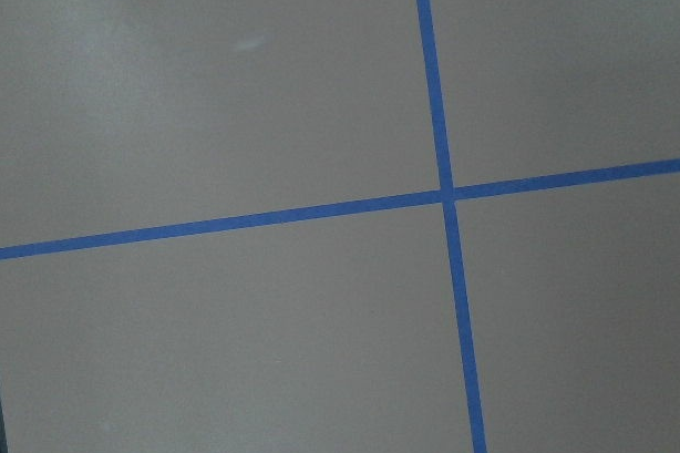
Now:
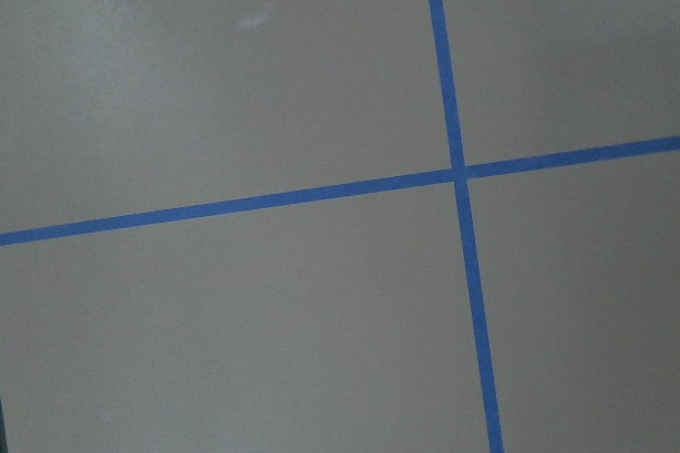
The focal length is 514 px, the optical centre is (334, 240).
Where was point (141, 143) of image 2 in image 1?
[139, 161]
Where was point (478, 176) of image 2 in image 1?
[466, 197]
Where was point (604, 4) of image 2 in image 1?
[588, 33]
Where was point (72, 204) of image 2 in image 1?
[72, 219]
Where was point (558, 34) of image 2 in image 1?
[544, 61]
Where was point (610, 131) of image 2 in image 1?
[593, 155]
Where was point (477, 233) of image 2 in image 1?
[464, 252]
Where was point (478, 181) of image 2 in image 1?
[466, 202]
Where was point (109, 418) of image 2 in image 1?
[107, 427]
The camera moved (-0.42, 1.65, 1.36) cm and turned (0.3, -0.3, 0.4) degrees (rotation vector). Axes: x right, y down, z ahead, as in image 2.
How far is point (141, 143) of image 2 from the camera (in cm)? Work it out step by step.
In image 1: (139, 161)
Lens distortion: small
Corrected for the turn = (139, 161) rotated by (-0.3, 0.3, -0.4) degrees = (142, 165)
Disparity in y = 165 - 143 = 22 px
Pixels from centre = 165 - 240 = -75 px
Depth = (focal length · move down - pixels from centre · move ahead) / disparity = (514 · 1.65 - (-75) · 1.36) / 22 = (848.1 - (-102)) / 22 = 950.1 / 22 = 43.2 cm
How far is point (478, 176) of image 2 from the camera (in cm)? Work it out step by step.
In image 1: (466, 197)
Lens distortion: small
Corrected for the turn = (466, 197) rotated by (-0.3, 0.3, -0.4) degrees = (469, 199)
Disparity in y = 199 - 176 = 23 px
Pixels from centre = 199 - 240 = -41 px
Depth = (focal length · move down - pixels from centre · move ahead) / disparity = (514 · 1.65 - (-41) · 1.36) / 23 = (848.1 - (-55.76)) / 23 = 903.86 / 23 = 39.3 cm
